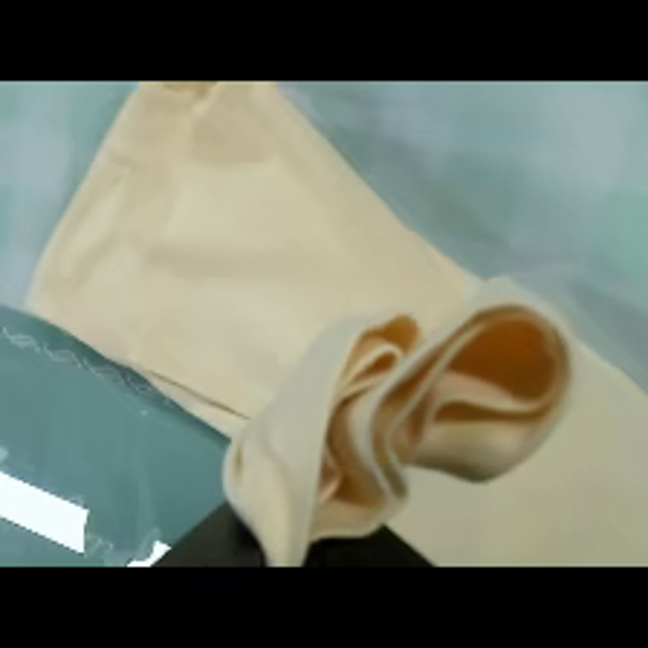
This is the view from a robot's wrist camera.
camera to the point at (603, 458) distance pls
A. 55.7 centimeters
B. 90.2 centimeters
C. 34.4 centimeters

C

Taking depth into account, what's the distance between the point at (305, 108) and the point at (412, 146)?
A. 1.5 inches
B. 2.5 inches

B

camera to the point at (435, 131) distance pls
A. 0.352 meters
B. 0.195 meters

A

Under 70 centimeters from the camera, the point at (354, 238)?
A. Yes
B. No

A

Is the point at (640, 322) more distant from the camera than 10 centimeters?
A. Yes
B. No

A

